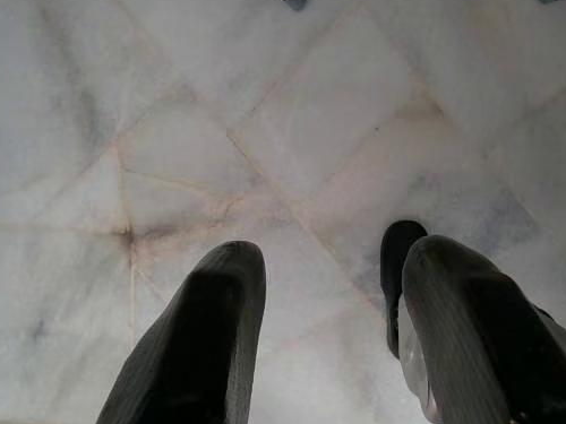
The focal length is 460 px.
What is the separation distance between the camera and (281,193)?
685 mm

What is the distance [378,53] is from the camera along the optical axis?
2.175 ft

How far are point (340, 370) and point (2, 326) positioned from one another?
0.55 meters

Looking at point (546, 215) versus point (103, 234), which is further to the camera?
point (103, 234)

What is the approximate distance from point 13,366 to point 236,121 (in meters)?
0.54

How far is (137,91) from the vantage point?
724mm

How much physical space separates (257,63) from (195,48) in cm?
9.9

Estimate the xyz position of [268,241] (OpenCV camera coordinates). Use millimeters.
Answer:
(-20, 44, 688)

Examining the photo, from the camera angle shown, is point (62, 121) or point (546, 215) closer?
point (546, 215)

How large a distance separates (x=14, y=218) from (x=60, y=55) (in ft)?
0.89

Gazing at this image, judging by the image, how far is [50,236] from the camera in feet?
2.47

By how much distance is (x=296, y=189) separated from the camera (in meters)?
0.68

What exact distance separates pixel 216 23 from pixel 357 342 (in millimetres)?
514

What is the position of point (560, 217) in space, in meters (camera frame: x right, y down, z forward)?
(0.386, 0.008, 0.627)

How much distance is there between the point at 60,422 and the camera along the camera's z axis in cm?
75.7

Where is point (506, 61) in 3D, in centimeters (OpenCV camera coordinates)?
(31.1, -20.9, 63.8)

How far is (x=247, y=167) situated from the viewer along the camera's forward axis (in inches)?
27.29

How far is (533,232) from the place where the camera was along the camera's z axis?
0.63 metres

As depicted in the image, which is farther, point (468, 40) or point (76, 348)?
point (76, 348)

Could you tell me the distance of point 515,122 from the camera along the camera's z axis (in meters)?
0.64

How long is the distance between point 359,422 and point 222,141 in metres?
0.46
